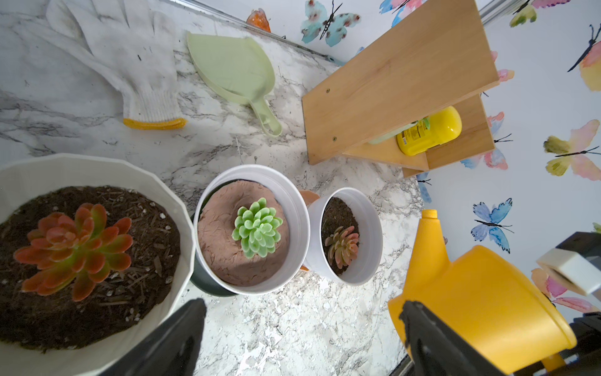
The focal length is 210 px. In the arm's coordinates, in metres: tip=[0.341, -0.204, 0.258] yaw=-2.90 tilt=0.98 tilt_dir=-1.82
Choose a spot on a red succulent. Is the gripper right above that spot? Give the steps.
Red succulent: at (72, 248)
Spot straight below the gripper: (201, 288)
Offset right in the picture ≈ -0.107 m
Offset up in the picture ≈ 0.031 m
Picture right, in the arm's axes = (cos(yaw), sin(yaw)) = (cos(-2.90), sin(-2.90)) = (-0.971, -0.239)
Picture up, in the arm's axes = (-sin(yaw), cos(yaw)) = (0.239, -0.971)
Move = offset right × picture right + offset up × picture up = -0.107 × (-0.971, -0.239) + 0.031 × (0.239, -0.971) = (0.111, -0.005) m
Goal = tip + move = (0.341, -0.204) + (0.111, -0.005) = (0.452, -0.209) m
Distance to move = √(0.111² + (-0.005)²) = 0.111 m
Lined up (within 0.02 m)? 0.111 ≥ 0.02, so no
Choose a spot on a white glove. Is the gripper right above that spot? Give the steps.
White glove: at (124, 58)
Spot straight below the gripper: (201, 288)
Offset right in the picture ≈ -0.137 m
Offset up in the picture ≈ 0.267 m
Picture right, in the arm's axes = (cos(yaw), sin(yaw)) = (cos(-2.90), sin(-2.90)) = (-0.971, -0.239)
Picture up, in the arm's axes = (-sin(yaw), cos(yaw)) = (0.239, -0.971)
Move = offset right × picture right + offset up × picture up = -0.137 × (-0.971, -0.239) + 0.267 × (0.239, -0.971) = (0.197, -0.227) m
Goal = tip + move = (0.341, -0.204) + (0.197, -0.227) = (0.538, -0.431) m
Distance to move = √(0.197² + (-0.227)²) = 0.301 m
Lined up (within 0.02 m)? 0.301 ≥ 0.02, so no
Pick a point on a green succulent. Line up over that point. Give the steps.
Green succulent: at (257, 227)
Spot straight below the gripper: (201, 288)
Offset right in the picture ≈ 0.030 m
Offset up in the picture ≈ 0.060 m
Picture right, in the arm's axes = (cos(yaw), sin(yaw)) = (cos(-2.90), sin(-2.90)) = (-0.971, -0.239)
Picture up, in the arm's axes = (-sin(yaw), cos(yaw)) = (0.239, -0.971)
Move = offset right × picture right + offset up × picture up = 0.030 × (-0.971, -0.239) + 0.060 × (0.239, -0.971) = (-0.015, -0.065) m
Goal = tip + move = (0.341, -0.204) + (-0.015, -0.065) = (0.326, -0.269) m
Distance to move = √((-0.015)² + (-0.065)²) = 0.067 m
Lined up already (within 0.02 m)? 0.067 ≥ 0.02, so no
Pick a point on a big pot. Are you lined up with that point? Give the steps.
Big pot: at (97, 163)
Spot straight below the gripper: (201, 288)
Offset right in the picture ≈ -0.106 m
Offset up in the picture ≈ 0.088 m
Picture right, in the arm's axes = (cos(yaw), sin(yaw)) = (cos(-2.90), sin(-2.90)) = (-0.971, -0.239)
Picture up, in the arm's axes = (-sin(yaw), cos(yaw)) = (0.239, -0.971)
Move = offset right × picture right + offset up × picture up = -0.106 × (-0.971, -0.239) + 0.088 × (0.239, -0.971) = (0.124, -0.060) m
Goal = tip + move = (0.341, -0.204) + (0.124, -0.060) = (0.465, -0.264) m
Distance to move = √(0.124² + (-0.060)²) = 0.138 m
Lined up (within 0.02 m)? 0.138 ≥ 0.02, so no
